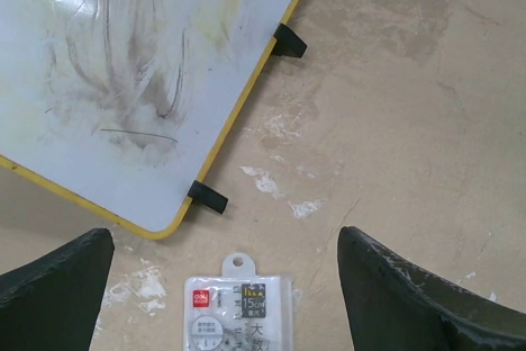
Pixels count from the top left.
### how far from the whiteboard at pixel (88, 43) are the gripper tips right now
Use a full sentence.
Measured from the fingertips, the whiteboard is 203 millimetres away.

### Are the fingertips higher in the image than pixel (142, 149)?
No.

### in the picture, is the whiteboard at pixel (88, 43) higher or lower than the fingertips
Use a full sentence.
In the picture, the whiteboard at pixel (88, 43) appears higher than the fingertips.

